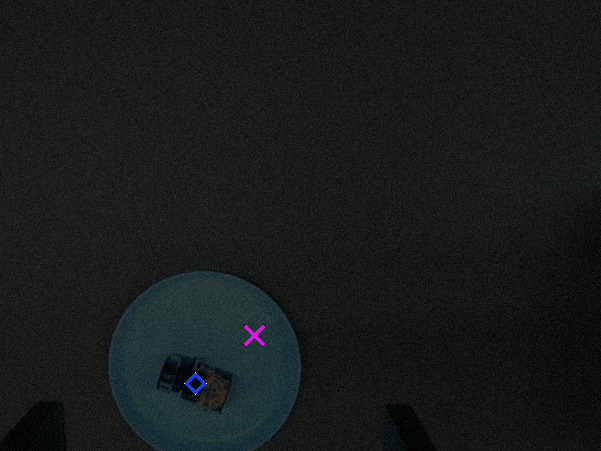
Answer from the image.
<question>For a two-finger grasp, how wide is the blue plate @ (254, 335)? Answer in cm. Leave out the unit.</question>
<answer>18.5</answer>
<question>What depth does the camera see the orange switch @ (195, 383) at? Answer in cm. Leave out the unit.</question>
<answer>50.6</answer>
